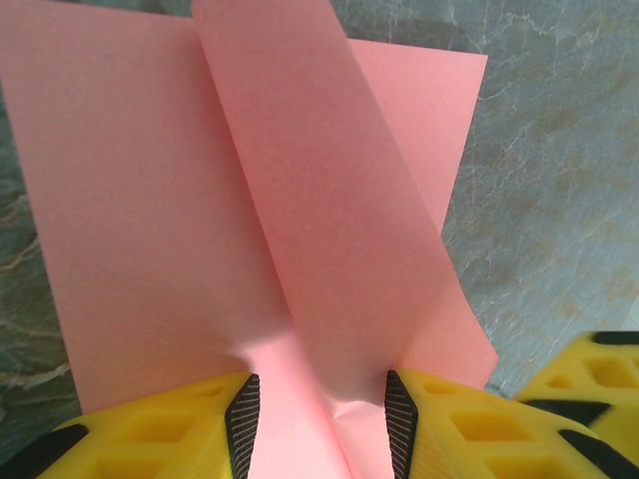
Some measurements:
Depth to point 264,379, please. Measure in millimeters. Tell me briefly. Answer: Point 264,379 sits 95 mm from the camera.
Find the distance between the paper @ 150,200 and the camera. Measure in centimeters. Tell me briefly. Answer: In this image, the depth of the paper @ 150,200 is roughly 6.2 cm.
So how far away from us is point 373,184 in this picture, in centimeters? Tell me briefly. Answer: From where the picture was taken, point 373,184 is about 8.7 cm away.
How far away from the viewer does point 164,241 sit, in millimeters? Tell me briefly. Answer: The z-distance from the camera to point 164,241 is 66 mm.
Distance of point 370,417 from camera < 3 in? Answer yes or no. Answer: no
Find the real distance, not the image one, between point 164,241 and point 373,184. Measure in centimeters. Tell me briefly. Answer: Point 164,241 and point 373,184 sit about 4.6 cm from each other.
